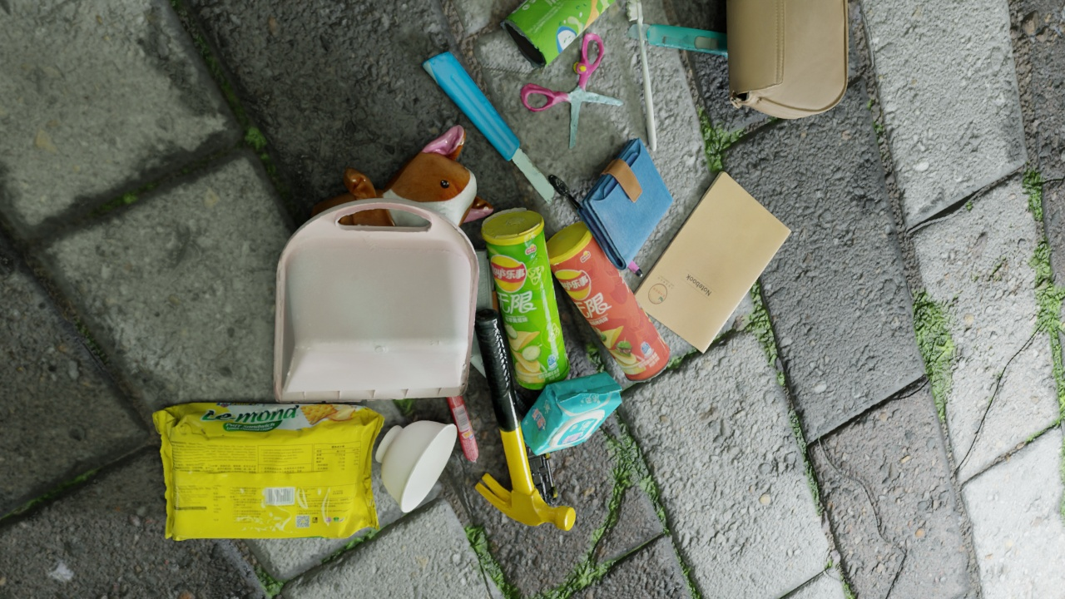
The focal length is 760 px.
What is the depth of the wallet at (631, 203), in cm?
91.6
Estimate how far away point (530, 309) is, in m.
0.87
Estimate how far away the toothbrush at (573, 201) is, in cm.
95.4
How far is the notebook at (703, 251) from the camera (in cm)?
102.7
